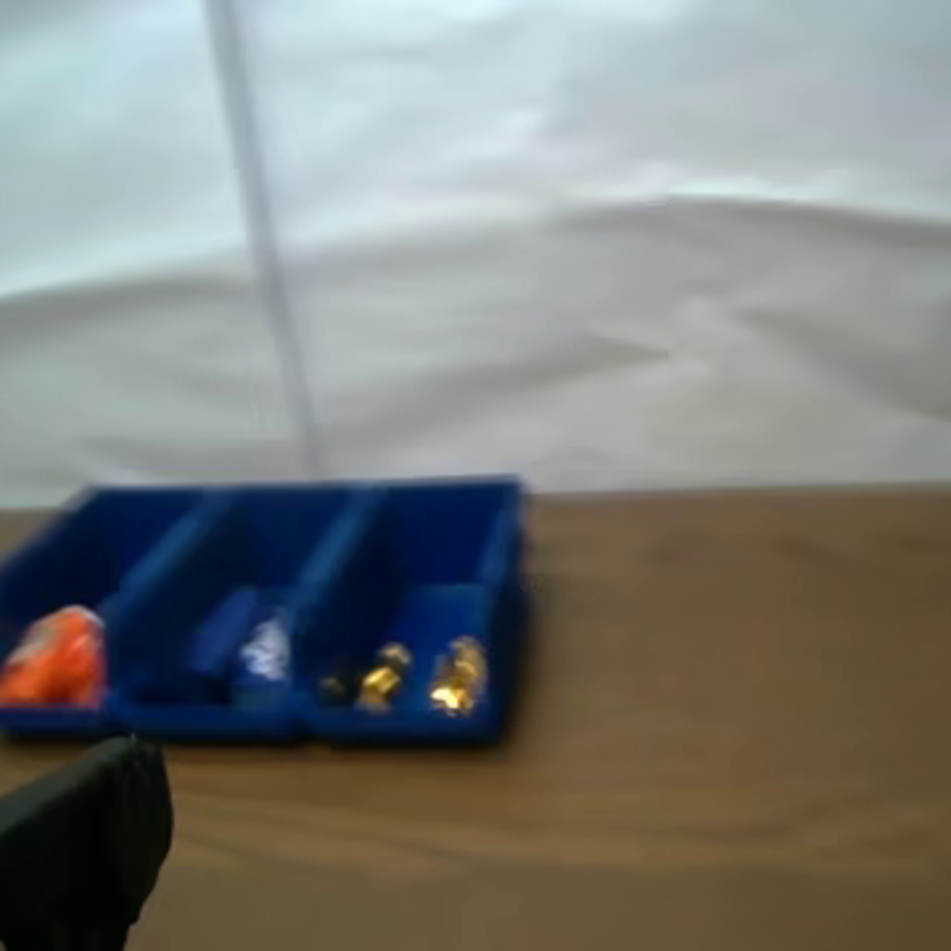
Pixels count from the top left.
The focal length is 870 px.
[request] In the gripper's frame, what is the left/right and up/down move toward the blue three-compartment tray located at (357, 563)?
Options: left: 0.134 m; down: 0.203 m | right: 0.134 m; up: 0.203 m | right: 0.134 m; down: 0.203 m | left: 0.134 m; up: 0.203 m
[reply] left: 0.134 m; down: 0.203 m
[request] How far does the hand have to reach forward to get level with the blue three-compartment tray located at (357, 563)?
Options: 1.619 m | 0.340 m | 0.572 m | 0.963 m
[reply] 0.340 m
